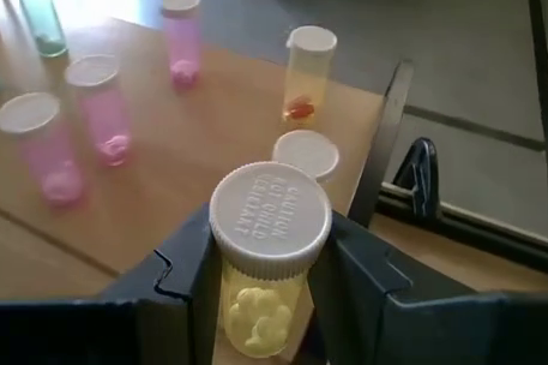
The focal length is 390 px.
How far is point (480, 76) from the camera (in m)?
2.028
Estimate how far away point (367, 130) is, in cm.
25.9
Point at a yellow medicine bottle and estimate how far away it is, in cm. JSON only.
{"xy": [270, 203], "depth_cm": 8.4}
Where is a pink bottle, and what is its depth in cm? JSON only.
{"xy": [94, 71], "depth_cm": 19.4}
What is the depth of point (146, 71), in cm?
29.9
